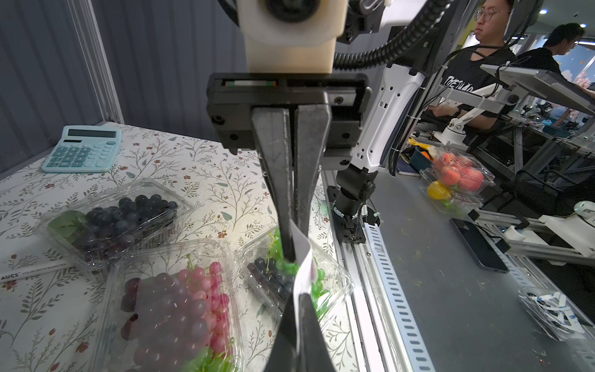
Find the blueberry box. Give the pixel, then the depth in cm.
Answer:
(118, 219), 34.4 cm

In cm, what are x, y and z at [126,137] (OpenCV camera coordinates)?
(-51.4, -13.5, 62.7)

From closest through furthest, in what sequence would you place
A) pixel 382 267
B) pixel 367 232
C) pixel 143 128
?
pixel 382 267
pixel 367 232
pixel 143 128

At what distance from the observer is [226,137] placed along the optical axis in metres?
0.116

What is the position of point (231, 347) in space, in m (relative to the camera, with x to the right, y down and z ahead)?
(-0.086, 0.199, 0.273)

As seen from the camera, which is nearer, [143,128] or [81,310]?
[81,310]

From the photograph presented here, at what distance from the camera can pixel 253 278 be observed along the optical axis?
344 millimetres

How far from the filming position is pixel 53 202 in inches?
16.23

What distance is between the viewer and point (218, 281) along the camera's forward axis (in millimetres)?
330

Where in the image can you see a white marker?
(32, 272)

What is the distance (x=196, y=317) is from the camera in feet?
0.862

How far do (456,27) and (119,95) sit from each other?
3.058 ft

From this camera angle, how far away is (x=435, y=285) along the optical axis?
0.452 m

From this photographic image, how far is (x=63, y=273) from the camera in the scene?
323 millimetres

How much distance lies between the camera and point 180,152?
2.059 ft

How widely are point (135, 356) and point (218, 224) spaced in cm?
24.7

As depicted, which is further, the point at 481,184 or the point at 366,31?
the point at 481,184

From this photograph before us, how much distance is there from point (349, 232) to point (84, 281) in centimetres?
49.3

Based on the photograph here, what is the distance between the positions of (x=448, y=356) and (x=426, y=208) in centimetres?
42.4
